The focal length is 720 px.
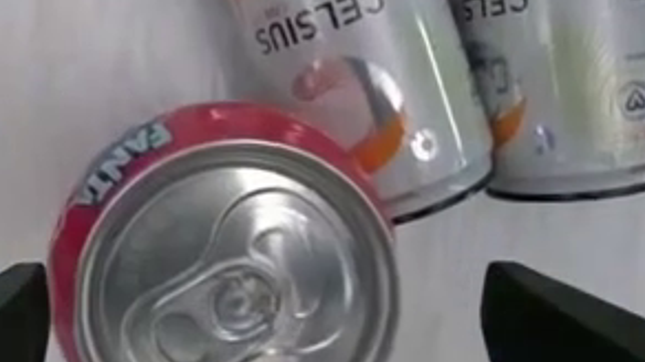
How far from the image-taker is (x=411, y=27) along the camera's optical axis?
0.19m

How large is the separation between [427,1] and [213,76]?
0.08m

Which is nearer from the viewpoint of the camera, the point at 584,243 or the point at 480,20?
the point at 480,20

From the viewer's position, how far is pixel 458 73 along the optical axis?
0.644 ft

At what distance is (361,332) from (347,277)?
1.0cm

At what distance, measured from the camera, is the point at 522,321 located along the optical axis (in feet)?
0.32

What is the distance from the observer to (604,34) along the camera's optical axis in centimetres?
20.3

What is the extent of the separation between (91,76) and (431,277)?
137 mm

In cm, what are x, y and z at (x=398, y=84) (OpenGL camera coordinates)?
(1.9, 2.5, -19.0)

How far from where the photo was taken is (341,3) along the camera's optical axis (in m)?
0.18

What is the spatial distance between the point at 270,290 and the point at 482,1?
0.12m

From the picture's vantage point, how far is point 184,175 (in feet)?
0.41

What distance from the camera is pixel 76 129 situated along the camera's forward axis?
223 millimetres

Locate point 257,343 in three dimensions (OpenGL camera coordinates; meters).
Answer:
(-0.012, -0.029, -0.129)

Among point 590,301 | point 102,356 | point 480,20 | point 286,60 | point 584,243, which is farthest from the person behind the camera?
point 584,243

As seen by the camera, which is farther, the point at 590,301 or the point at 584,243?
the point at 584,243

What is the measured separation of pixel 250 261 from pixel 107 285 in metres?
0.03

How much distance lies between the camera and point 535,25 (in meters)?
0.21

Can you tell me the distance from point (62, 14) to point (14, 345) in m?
0.16

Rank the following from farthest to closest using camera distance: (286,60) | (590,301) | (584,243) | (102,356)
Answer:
(584,243), (286,60), (102,356), (590,301)

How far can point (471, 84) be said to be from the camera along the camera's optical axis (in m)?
0.20

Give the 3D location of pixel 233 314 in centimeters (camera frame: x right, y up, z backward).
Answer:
(-1.7, -2.4, -12.7)
